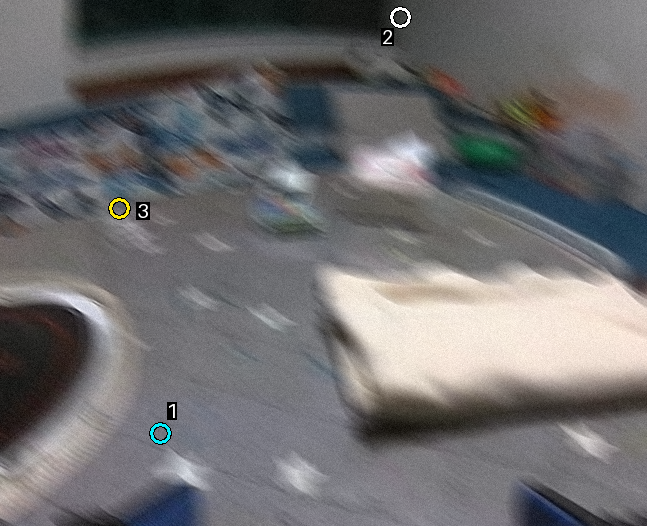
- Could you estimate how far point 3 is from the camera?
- 61.9 cm
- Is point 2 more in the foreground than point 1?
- No
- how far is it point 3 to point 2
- 309.4 cm
